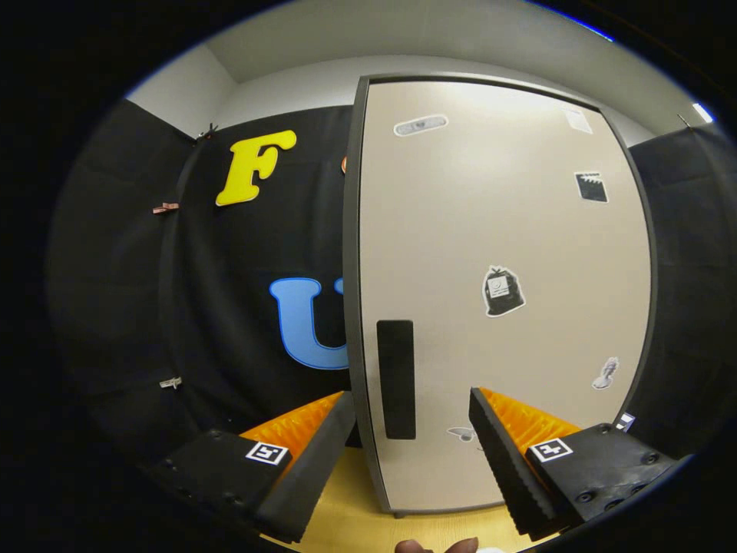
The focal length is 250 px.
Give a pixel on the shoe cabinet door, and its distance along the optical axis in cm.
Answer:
[499, 291], 20.0 cm

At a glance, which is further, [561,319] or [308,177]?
[308,177]

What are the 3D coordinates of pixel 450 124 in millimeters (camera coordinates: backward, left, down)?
(-208, -76, -185)

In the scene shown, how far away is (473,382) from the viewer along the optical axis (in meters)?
0.201

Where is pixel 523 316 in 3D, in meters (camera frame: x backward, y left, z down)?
(-0.196, -0.140, 0.041)

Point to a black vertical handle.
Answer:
(396, 379)

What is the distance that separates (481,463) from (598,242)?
323 mm

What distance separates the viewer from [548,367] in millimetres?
189

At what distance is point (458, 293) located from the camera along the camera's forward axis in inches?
8.09

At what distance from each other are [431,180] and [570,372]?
27.1cm

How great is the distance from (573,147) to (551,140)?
0.031 metres

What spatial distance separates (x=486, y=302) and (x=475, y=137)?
0.630 feet

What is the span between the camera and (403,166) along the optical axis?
0.702 ft

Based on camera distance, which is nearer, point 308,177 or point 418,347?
point 418,347

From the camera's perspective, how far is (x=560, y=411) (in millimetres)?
183

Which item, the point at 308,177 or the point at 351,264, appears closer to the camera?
the point at 351,264

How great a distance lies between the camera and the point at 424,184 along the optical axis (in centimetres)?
21.1

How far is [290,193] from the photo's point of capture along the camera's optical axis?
2.257 ft

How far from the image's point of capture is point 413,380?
0.207 metres
